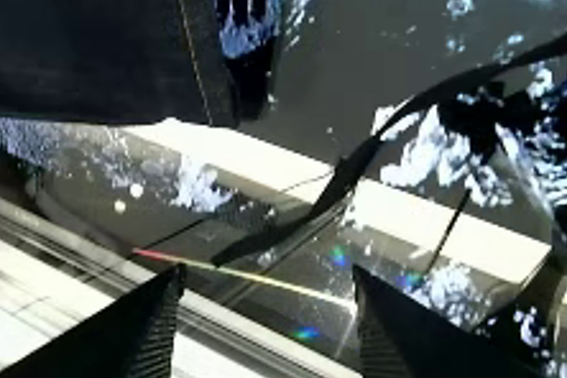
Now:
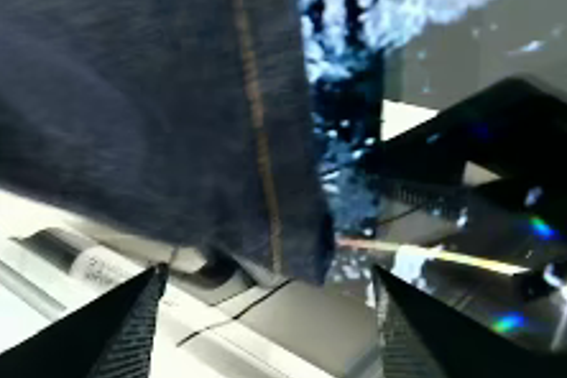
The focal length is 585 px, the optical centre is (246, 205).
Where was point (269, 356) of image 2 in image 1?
[123, 266]
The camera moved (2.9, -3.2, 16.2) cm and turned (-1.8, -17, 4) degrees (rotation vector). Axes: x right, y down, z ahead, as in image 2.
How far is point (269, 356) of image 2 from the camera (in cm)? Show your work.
Match in image 1: (123, 266)
Lens distortion: small
Corrected for the turn = (123, 266) rotated by (1.8, 17, -4) degrees = (302, 249)
Parallax in y = 249 - 356 = -107 px
Pixels from centre = 249 - 205 = 44 px
Depth = (focal length * move down - pixels from centre * move ahead) / parallax = (585 * (-3.2) - 44 * 16.2) / (-107) = (-1872 - 712.8) / (-107) = -2584.8 / (-107) = 24.2 cm
